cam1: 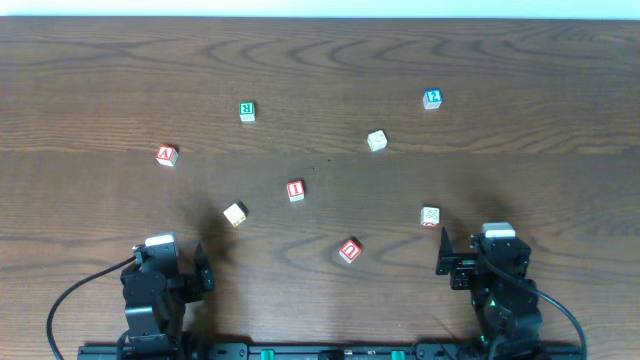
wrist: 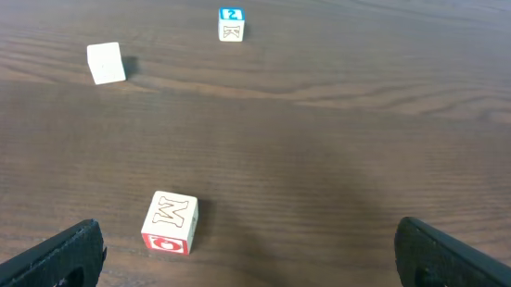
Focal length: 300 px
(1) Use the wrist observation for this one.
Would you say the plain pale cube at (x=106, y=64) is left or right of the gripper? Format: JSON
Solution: {"value": "left"}
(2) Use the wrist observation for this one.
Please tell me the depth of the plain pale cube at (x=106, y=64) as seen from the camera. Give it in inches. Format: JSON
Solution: {"value_in": 11.8}
